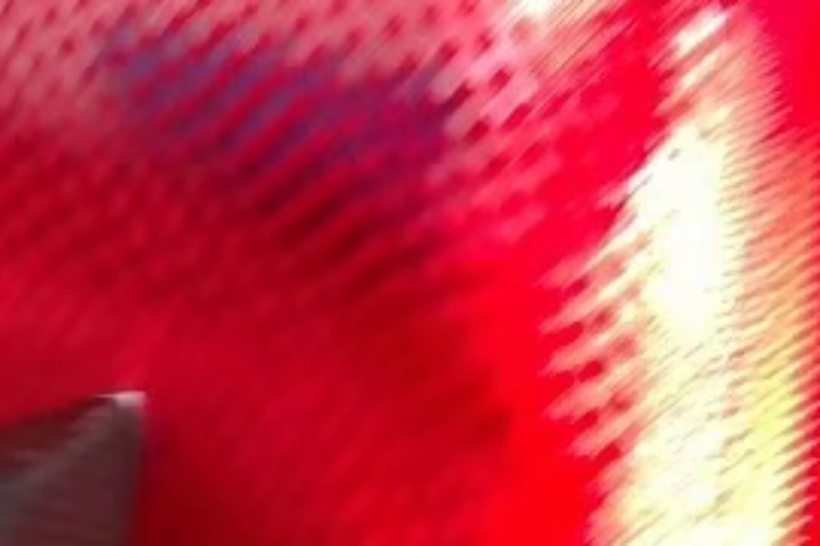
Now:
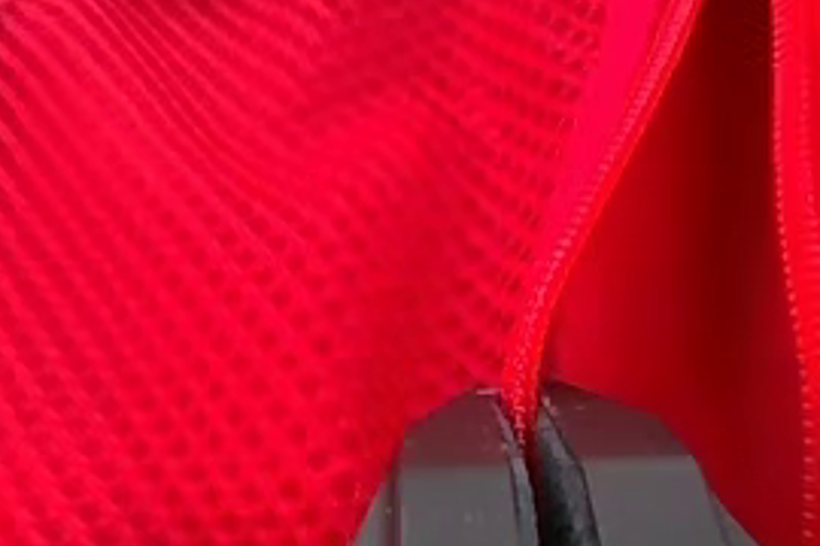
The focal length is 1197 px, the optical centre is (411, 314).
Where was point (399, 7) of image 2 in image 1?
out of view
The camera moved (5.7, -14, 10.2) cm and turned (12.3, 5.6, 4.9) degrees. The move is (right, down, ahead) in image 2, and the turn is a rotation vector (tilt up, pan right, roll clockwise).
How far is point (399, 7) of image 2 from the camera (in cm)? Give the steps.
In image 1: out of view, so can't triangulate
Depth: about 16.1 cm
